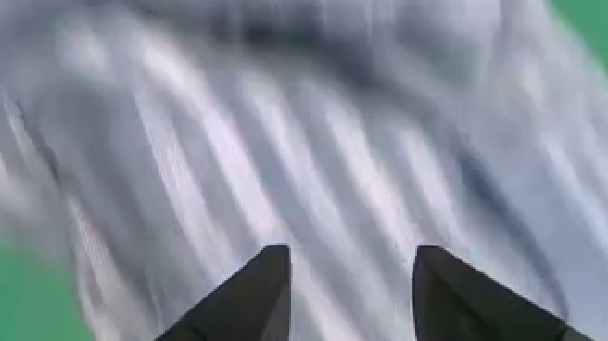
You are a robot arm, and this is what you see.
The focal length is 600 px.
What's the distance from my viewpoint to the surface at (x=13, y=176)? 23.5 cm
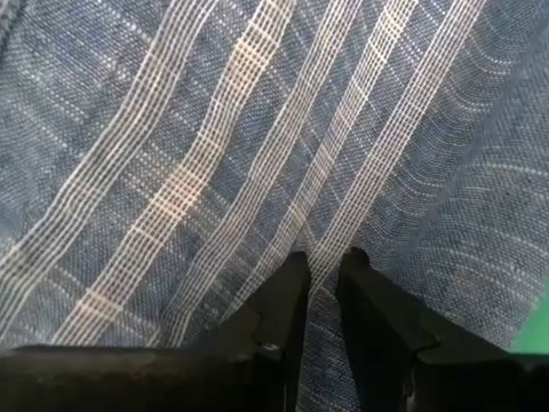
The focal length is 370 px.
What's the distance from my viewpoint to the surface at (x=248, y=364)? 3.5 cm
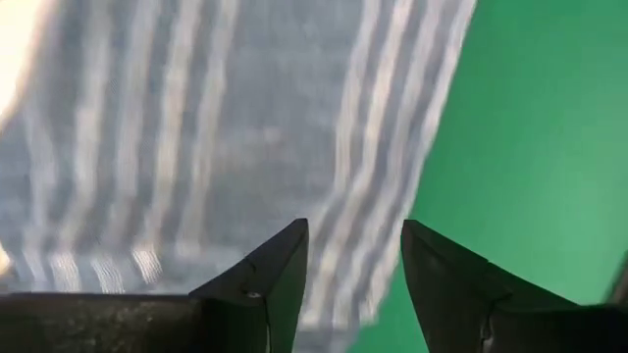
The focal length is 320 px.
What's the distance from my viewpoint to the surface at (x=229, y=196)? 17.4 cm
